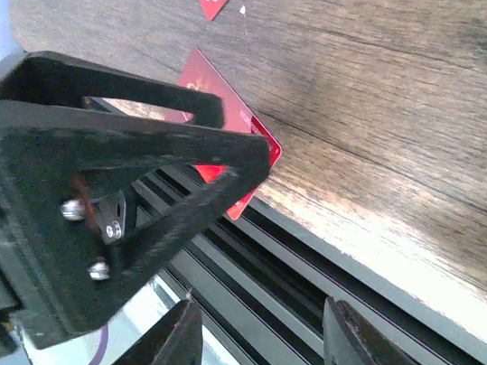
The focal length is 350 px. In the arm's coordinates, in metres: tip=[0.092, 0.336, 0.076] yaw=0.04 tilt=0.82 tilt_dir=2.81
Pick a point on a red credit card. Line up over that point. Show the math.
Red credit card: pixel (201, 77)
Going straight down, the gripper lands at: (376, 262)
Error right in the image ~ -0.105 m
Error up in the image ~ 0.081 m
Image right, in the arm's axes = (cos(yaw), sin(yaw)) = (cos(0.04), sin(0.04)) = (0.999, 0.040)
Image up, in the arm's axes = (-sin(yaw), cos(yaw)) = (-0.040, 0.999)
Move = error right * image right + error up * image up = -0.105 * (0.999, 0.040) + 0.081 * (-0.040, 0.999) = (-0.108, 0.077) m
Goal = tip + move = (0.092, 0.336) + (-0.108, 0.077) = (-0.016, 0.413) m
Length of the move = sqrt((-0.108)**2 + 0.077**2) = 0.133 m
Lined up before the move (within 0.02 m)? 0.133 >= 0.02, so no
